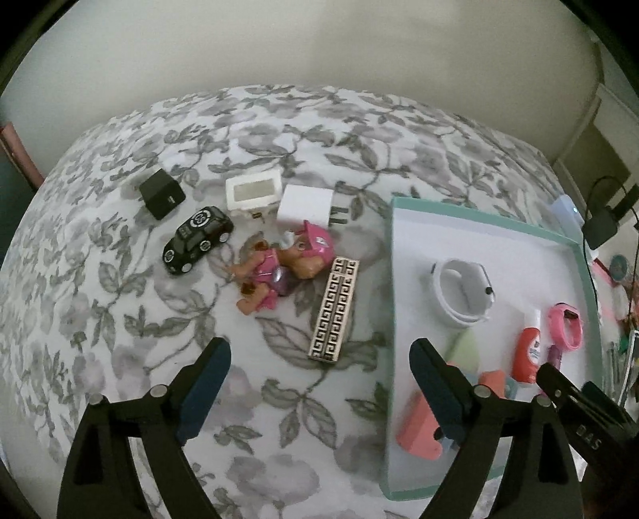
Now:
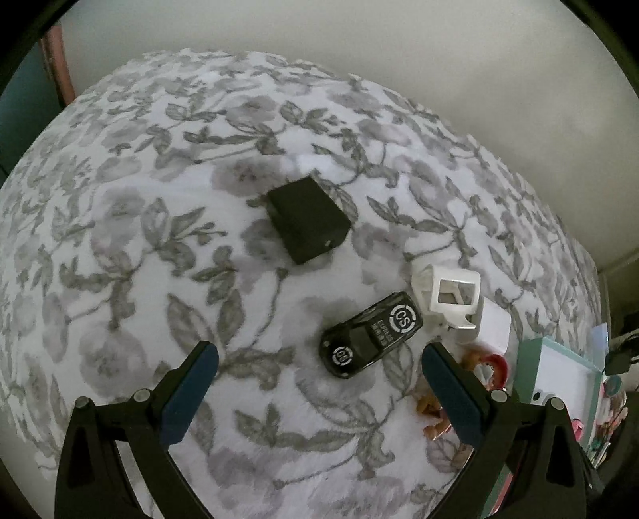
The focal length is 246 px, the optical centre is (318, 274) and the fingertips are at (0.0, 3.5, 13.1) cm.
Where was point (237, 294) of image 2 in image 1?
[129, 247]
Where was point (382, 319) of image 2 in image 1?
[186, 223]
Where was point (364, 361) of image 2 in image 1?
[184, 256]
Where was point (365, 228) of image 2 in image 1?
[202, 183]
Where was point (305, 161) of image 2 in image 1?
[168, 162]
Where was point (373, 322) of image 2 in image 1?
[180, 227]
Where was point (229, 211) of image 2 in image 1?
[129, 208]
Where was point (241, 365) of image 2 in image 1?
[127, 285]
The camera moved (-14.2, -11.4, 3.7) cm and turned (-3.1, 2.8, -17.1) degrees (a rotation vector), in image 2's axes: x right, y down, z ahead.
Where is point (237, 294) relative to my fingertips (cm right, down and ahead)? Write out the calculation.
In image 1: (129, 247)
Lens distortion: too large to triangulate
Depth by eye ≈ 15.7 cm
Right of the camera ≈ -5.4 cm
Down from the camera ≈ 1.3 cm
From the fingertips = (right, down, depth) - fingertips = (-5.4, 1.3, 15.7) - (0.0, 3.5, 13.1) = (-5.4, -2.2, 2.6) cm
Between the fingers? no
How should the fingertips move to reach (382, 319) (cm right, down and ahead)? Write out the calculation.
In image 1: (186, 223)
Lens distortion: too large to triangulate
Depth by eye ≈ 14.1 cm
Right of the camera ≈ 3.8 cm
Down from the camera ≈ 2.7 cm
From the fingertips = (right, down, depth) - fingertips = (3.8, 2.7, 14.1) - (0.0, 3.5, 13.1) = (3.8, -0.8, 1.0) cm
Between the fingers? maybe
